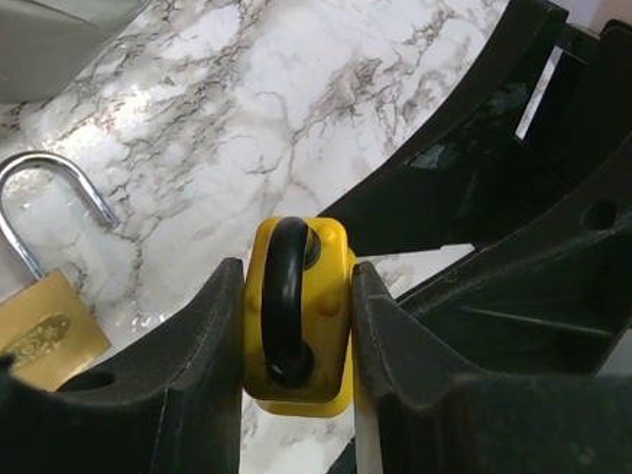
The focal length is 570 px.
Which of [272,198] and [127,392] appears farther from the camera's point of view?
[272,198]

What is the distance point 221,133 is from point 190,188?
47 millimetres

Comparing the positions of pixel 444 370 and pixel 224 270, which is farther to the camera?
pixel 224 270

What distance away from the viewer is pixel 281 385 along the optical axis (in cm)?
12.3

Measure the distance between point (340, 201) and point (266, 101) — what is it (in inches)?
8.87

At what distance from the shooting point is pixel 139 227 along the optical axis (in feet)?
1.099

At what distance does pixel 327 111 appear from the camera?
0.442 m

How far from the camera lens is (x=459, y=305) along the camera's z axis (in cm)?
16.2

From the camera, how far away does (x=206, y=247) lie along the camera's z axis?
36.1cm

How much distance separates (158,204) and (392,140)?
224mm

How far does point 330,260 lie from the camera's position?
0.136m

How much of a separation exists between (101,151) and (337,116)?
19.2cm

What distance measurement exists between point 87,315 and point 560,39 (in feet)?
0.836

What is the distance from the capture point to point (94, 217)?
319 mm

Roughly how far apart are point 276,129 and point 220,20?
85 mm

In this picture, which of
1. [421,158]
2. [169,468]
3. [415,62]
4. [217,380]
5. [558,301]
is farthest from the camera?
[415,62]

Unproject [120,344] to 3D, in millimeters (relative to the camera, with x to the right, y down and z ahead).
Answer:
(-109, 60, 320)

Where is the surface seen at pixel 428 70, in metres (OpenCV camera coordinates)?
(0.108, -0.160, 0.531)

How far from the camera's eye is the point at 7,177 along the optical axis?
0.288 meters

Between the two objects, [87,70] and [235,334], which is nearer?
[235,334]

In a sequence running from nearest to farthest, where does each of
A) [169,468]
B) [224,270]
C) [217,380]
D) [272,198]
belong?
[169,468] < [217,380] < [224,270] < [272,198]

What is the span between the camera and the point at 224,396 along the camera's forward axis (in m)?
0.097

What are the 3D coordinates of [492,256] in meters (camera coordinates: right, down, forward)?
(0.049, 0.005, 0.159)
